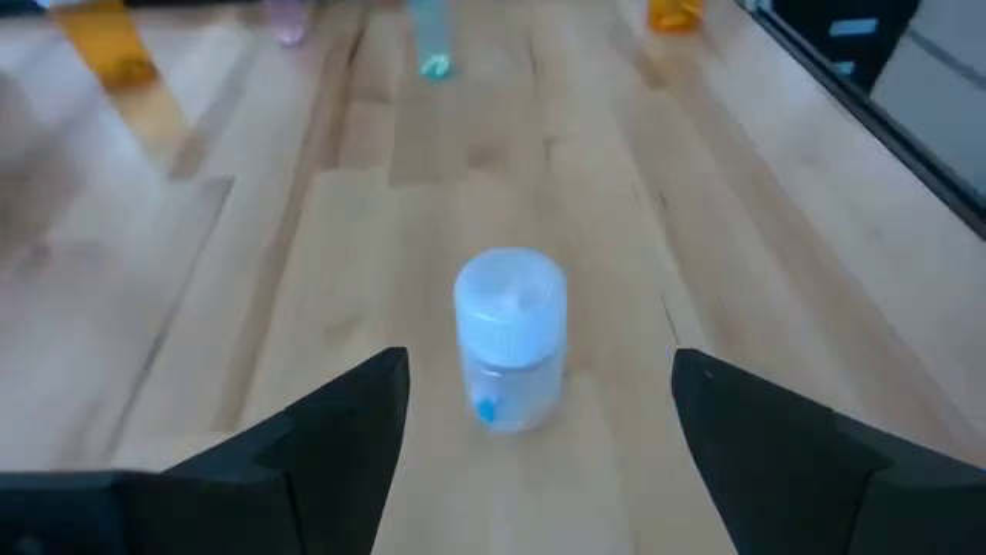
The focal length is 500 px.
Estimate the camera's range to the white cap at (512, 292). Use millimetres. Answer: 138
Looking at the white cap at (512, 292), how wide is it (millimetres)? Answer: 32
